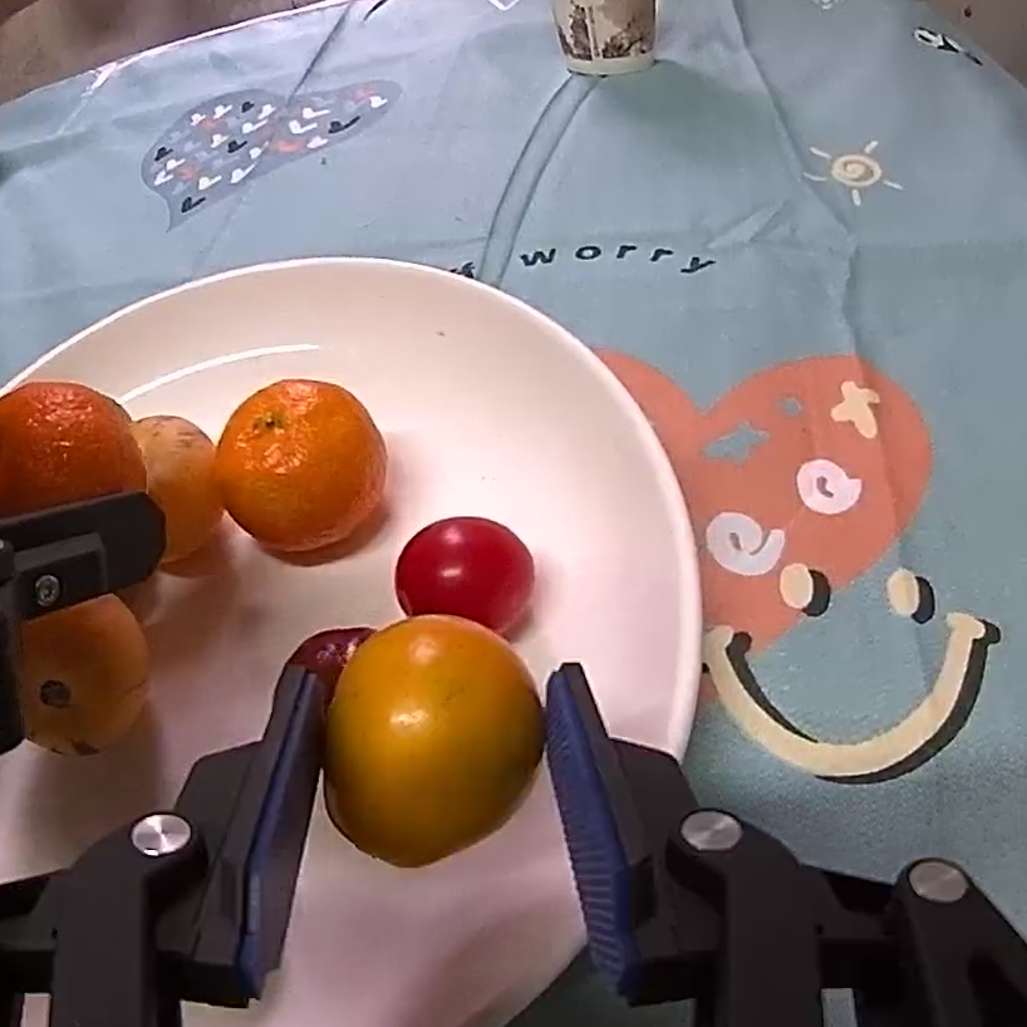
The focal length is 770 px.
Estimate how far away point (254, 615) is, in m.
0.206
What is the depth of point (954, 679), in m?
0.153
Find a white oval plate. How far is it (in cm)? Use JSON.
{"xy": [501, 417], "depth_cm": 21.9}
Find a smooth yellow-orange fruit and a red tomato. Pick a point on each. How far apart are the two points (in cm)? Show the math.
Smooth yellow-orange fruit: pixel (432, 728), depth ≈ 10.6 cm
Red tomato: pixel (466, 564), depth ≈ 17.2 cm
Offset across the image ≈ 1.9 cm
Depth offset = 17.2 - 10.6 = 6.6 cm
Total distance = √(offset across the image² + depth offset²) = √(1.9² + 6.6²) = 6.9 cm
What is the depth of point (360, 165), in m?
0.362
